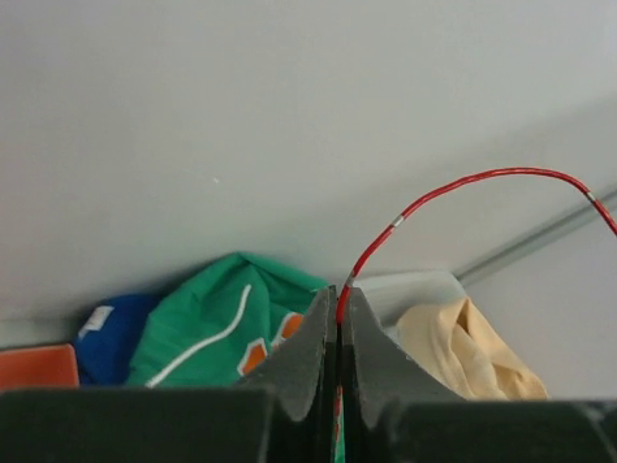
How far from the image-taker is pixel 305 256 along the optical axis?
52.6cm

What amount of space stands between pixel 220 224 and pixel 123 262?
7.9 centimetres

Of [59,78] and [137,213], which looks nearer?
[59,78]

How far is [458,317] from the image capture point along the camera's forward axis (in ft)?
2.280

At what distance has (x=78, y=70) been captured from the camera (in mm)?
224

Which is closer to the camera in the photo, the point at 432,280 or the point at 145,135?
the point at 145,135

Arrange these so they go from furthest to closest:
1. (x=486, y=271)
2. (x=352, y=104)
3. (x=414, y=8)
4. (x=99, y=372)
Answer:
(x=486, y=271)
(x=99, y=372)
(x=352, y=104)
(x=414, y=8)

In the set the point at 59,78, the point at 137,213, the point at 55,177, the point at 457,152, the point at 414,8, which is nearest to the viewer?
the point at 59,78

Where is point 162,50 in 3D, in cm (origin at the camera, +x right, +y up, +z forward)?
(-6.4, 8.0, 22.9)

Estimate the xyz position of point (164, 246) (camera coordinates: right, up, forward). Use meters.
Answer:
(-0.109, -0.012, 0.399)

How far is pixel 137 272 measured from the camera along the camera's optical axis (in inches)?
16.61

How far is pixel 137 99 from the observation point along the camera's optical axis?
0.250 metres

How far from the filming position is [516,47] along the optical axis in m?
0.319

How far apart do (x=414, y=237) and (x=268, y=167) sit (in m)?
0.291

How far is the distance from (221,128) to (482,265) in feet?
2.057

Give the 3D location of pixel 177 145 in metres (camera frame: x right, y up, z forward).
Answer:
(-0.073, 0.049, 0.294)

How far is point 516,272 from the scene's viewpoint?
2.601 feet

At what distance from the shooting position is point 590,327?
71.9 centimetres

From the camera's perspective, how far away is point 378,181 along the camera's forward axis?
1.407ft

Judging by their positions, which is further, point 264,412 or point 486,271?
point 486,271

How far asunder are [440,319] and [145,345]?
412 mm

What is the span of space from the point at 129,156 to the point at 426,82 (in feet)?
0.605

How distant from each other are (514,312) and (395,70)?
60.6cm
